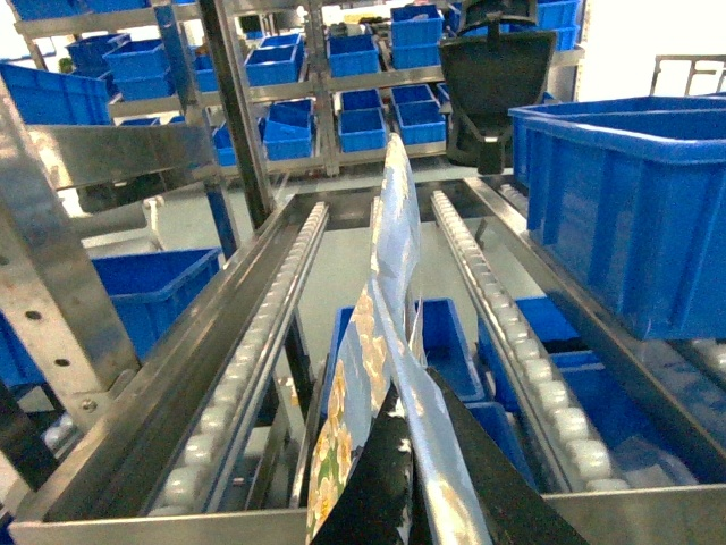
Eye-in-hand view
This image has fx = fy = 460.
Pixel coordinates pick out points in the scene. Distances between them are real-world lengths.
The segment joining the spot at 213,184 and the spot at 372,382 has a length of 93.8 cm.
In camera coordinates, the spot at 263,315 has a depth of 61.2 cm.
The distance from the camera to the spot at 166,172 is 78.7 cm.
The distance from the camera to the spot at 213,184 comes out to 95.4 cm.
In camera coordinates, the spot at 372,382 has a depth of 10.8 cm.
